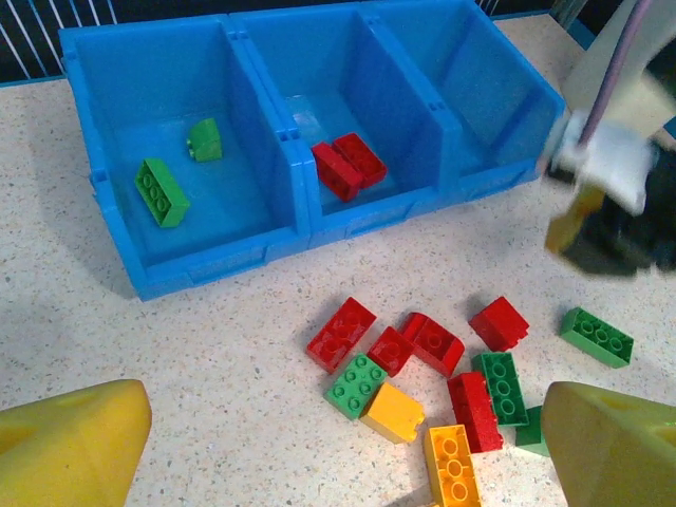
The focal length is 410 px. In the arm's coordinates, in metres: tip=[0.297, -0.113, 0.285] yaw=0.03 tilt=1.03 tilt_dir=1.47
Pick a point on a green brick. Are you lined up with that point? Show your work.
Green brick: pixel (597, 338)
Spot straight below the gripper: (276, 470)
Offset right in the image ≈ 0.308 m
Offset up in the image ≈ 0.120 m
Image right, in the arm's axes = (cos(yaw), sin(yaw)) = (cos(0.03), sin(0.03)) = (1.000, 0.030)
Image up, in the arm's axes = (-sin(yaw), cos(yaw)) = (-0.030, 1.000)
Move = offset right × image right + offset up × image up = 0.308 × (1.000, 0.030) + 0.120 × (-0.030, 1.000) = (0.304, 0.129) m
New position = tip + move = (0.297, -0.113) + (0.304, 0.129) = (0.601, 0.016) m
Length of the move = √(0.304² + 0.129²) = 0.330 m
Lined up (within 0.02 m)? 0.330 ≥ 0.02, so no
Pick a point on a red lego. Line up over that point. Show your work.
Red lego: pixel (351, 322)
Spot straight below the gripper: (276, 470)
Offset right in the image ≈ 0.057 m
Offset up in the image ≈ 0.120 m
Image right, in the arm's axes = (cos(yaw), sin(yaw)) = (cos(0.03), sin(0.03)) = (1.000, 0.030)
Image up, in the arm's axes = (-sin(yaw), cos(yaw)) = (-0.030, 1.000)
Move = offset right × image right + offset up × image up = 0.057 × (1.000, 0.030) + 0.120 × (-0.030, 1.000) = (0.053, 0.122) m
New position = tip + move = (0.297, -0.113) + (0.053, 0.122) = (0.350, 0.009) m
Length of the move = √(0.053² + 0.122²) = 0.133 m
Lined up before moving (within 0.02 m)? 0.133 ≥ 0.02, so no
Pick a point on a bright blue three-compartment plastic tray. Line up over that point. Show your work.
Bright blue three-compartment plastic tray: pixel (418, 76)
Spot straight below the gripper: (276, 470)
Offset right in the image ≈ 0.106 m
Offset up in the image ≈ 0.348 m
Image right, in the arm's axes = (cos(yaw), sin(yaw)) = (cos(0.03), sin(0.03)) = (1.000, 0.030)
Image up, in the arm's axes = (-sin(yaw), cos(yaw)) = (-0.030, 1.000)
Move = offset right × image right + offset up × image up = 0.106 × (1.000, 0.030) + 0.348 × (-0.030, 1.000) = (0.096, 0.351) m
New position = tip + move = (0.297, -0.113) + (0.096, 0.351) = (0.393, 0.238) m
Length of the move = √(0.096² + 0.351²) = 0.364 m
Lined up before moving (within 0.02 m)? 0.364 ≥ 0.02, so no
